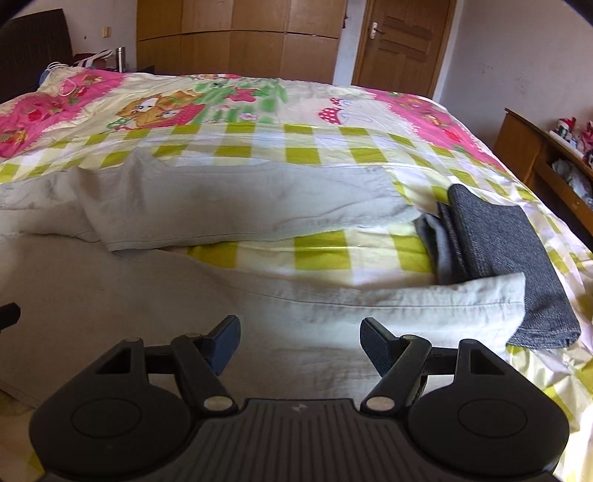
**Question:** Let me check the distance from the folded dark grey garment @ <497, 237> to the bed cover @ <319, 145>.
**Answer:** 338 mm.

**Question:** Tell me which of the folded dark grey garment @ <497, 237> and the bed cover @ <319, 145> is more distant from the lens.
**Answer:** The bed cover.

**Question:** How far from the camera would you say point <108, 96> is?
**Answer:** 723 mm.

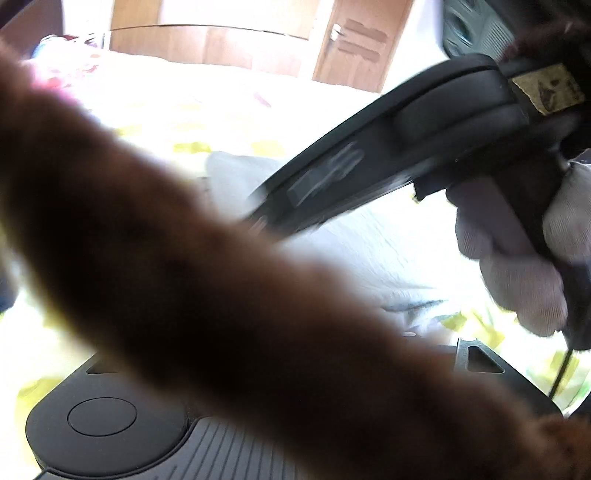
**Question:** Let me check the distance from point <222, 122> to point <458, 292>.
**Answer:** 456 mm.

**Question:** Tell me which of point <458, 292> and point <263, 48> is more distant from the lens.
**Answer:** Point <263, 48>.

**Question:** How far from the camera would you say point <303, 55> is?
**Answer:** 1932 mm.

